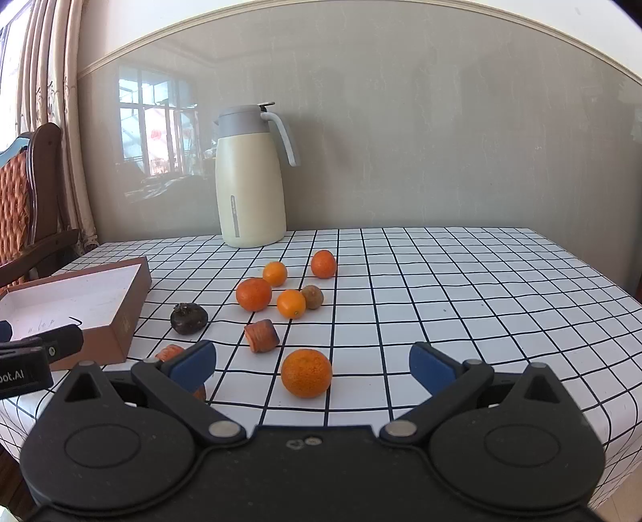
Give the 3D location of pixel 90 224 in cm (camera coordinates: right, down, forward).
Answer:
(-65.8, -14.1, 69.1)

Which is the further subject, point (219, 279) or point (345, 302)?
point (219, 279)

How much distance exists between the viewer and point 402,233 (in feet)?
1.92

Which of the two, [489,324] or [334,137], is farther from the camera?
[334,137]

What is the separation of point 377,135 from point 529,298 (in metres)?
0.44

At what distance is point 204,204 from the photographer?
666 mm

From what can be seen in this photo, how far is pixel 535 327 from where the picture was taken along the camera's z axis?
0.26 metres

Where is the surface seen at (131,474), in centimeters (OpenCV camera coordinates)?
(-3.2, 3.6, 3.7)

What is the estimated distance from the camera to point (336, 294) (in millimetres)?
372

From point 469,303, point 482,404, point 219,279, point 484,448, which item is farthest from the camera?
point 219,279

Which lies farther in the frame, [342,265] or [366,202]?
[366,202]

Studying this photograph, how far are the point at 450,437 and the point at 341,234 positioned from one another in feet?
1.84

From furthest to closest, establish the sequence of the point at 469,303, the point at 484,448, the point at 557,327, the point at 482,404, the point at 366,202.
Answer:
the point at 366,202 > the point at 469,303 > the point at 557,327 > the point at 482,404 > the point at 484,448

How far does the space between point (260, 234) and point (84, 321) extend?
0.34m

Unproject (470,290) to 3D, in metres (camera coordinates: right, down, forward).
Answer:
(0.201, 0.023, 0.348)

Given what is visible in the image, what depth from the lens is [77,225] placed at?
2.195ft

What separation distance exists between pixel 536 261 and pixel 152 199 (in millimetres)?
854

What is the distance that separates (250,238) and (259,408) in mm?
379

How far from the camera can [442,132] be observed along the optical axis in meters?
0.55

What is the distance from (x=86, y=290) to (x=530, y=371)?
54.7 cm

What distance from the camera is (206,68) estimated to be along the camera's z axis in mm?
539

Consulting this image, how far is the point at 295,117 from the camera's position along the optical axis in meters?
0.57

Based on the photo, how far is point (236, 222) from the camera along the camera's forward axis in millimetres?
528
